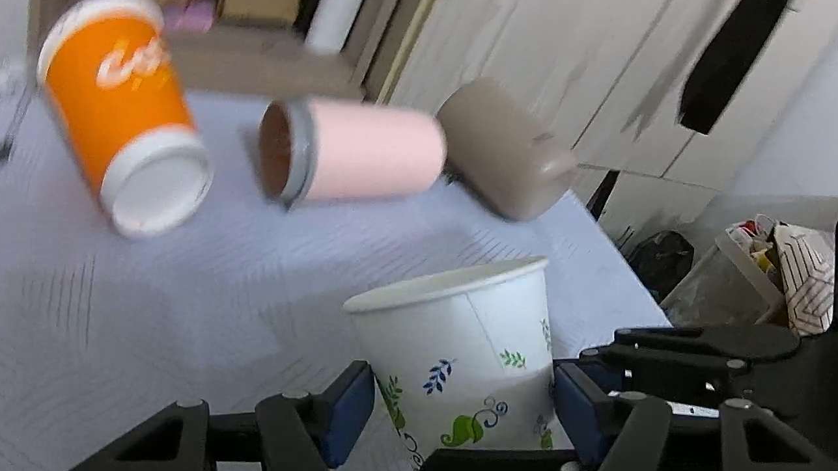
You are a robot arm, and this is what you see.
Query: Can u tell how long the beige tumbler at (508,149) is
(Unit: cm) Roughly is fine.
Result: 12 cm
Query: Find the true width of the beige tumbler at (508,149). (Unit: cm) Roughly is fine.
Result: 8 cm
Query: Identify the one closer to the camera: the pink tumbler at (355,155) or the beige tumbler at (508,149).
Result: the pink tumbler
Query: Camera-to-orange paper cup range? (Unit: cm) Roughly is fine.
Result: 18 cm
